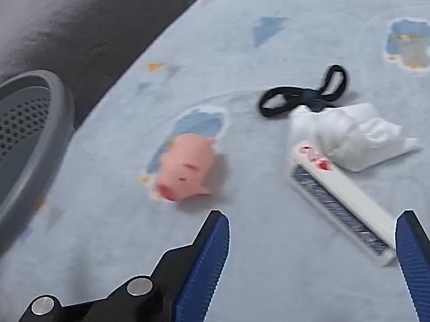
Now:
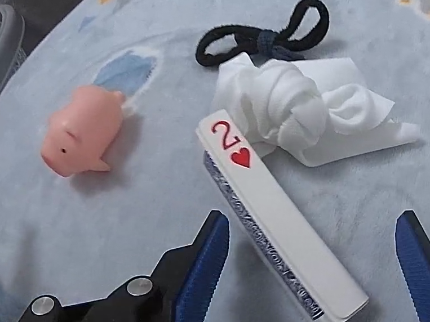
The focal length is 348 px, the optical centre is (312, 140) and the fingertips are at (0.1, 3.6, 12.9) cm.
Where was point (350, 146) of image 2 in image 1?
[378, 155]
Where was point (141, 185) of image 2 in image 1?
[240, 200]
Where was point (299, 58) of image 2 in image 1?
[335, 106]
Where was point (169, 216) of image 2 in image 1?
[267, 218]
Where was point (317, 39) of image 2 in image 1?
[341, 92]
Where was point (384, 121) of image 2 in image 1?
[397, 138]
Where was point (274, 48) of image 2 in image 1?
[316, 100]
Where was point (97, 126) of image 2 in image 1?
[203, 161]
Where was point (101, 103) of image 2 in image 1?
[203, 145]
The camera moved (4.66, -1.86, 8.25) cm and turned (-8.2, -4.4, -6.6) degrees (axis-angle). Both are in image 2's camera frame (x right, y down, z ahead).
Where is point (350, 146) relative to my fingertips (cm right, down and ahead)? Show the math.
Same point in image 1: (378, 155)
Lens distortion: small
Corrected for the turn = (378, 155) rotated by (8.2, 4.4, 6.6) degrees = (407, 114)
Shift in x = 407 - 350 = 57 px
Pixels from centre = 407 - 312 = 95 px
Depth = (focal length · move right - pixels from centre · move ahead) / shift = (348 · 4.66 - 95 · 8.25) / 57 = (1621.68 - 783.75) / 57 = 837.93 / 57 = 14.7 cm
Right of the camera = (x - centre x) · depth / focal length = (350 - 312) · 14.7 / 348 = 1.6 cm
Down from the camera = (y - centre y) · depth / focal length = (146 - 140) · 14.7 / 348 = 0.3 cm
From the fingertips = (right, down, depth) - fingertips = (1.6, 0.3, 14.7) - (0.1, 3.6, 12.9) = (1.5, -3.3, 1.8) cm
If I closed now, would that point be between the fingertips? no
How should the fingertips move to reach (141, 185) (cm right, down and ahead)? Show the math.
Same point in image 1: (240, 200)
Lens distortion: too large to triangulate
Depth by eye ≈ 14.5 cm
Right of the camera ≈ -7.9 cm
Down from the camera ≈ 2.1 cm
From the fingertips = (right, down, depth) - fingertips = (-7.9, 2.1, 14.5) - (0.1, 3.6, 12.9) = (-8.0, -1.5, 1.6) cm
If I closed now, would that point be between the fingertips? no
